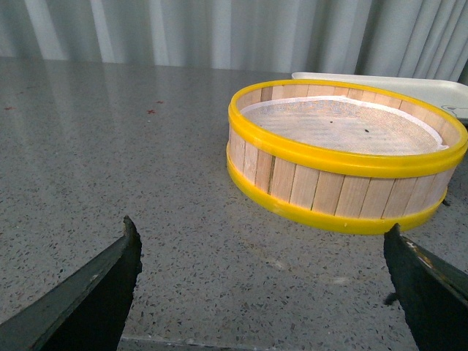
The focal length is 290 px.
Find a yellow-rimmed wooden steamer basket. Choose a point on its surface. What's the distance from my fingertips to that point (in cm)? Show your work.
Where the fingertips would meet: pixel (259, 241), depth ≈ 10.2 cm
Yellow-rimmed wooden steamer basket: pixel (325, 188), depth ≈ 21.3 cm
Forward = object depth − fingertip depth = 21.3 − 10.2 = 11.1 cm
Right of the fingertips ≈ 5.8 cm
Down from the fingertips ≈ -1.5 cm
Total distance = √(forward² + right² + down²) = √(11.1² + 5.8² + (-1.5)²) = 12.6 cm
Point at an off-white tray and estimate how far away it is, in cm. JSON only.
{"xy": [447, 95], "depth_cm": 61.8}
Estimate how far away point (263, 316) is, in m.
0.165
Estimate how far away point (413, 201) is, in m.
0.218
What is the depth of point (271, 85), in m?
0.357
